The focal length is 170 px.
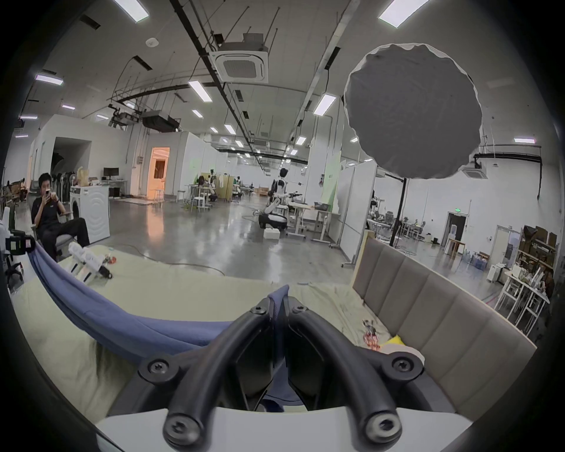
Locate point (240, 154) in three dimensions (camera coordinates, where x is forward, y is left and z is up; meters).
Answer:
(6.724, 1.859, 3.147)

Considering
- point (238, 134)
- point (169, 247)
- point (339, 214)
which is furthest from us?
point (238, 134)

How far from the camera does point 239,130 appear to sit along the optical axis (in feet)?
22.084

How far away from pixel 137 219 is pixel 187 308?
383.0 cm

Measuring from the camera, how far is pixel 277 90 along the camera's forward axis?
479.4 cm

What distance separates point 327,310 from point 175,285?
2.571 feet

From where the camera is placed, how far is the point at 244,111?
6070 mm

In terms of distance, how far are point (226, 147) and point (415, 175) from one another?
7.733 m

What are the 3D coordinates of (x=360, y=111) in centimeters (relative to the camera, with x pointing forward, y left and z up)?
(72.0, -43.0, 63.6)

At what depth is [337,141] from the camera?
5.319m

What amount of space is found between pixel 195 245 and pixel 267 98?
6045 millimetres

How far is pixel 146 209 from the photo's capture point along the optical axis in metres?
3.914

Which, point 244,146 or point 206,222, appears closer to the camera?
point 206,222

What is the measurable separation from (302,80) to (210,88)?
3.007 m

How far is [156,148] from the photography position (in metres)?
5.233

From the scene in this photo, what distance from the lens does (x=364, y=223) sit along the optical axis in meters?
2.384

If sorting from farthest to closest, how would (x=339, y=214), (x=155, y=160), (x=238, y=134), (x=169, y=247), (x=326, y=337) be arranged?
(x=238, y=134) → (x=155, y=160) → (x=339, y=214) → (x=169, y=247) → (x=326, y=337)

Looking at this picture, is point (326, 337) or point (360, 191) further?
point (360, 191)

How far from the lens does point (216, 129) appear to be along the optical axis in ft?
21.224

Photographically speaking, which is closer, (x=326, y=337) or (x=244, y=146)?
(x=326, y=337)

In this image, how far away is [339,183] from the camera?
12.540 feet

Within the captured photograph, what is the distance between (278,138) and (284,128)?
0.629 meters

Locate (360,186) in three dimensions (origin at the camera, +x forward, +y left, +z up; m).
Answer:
(2.672, -1.363, 0.695)
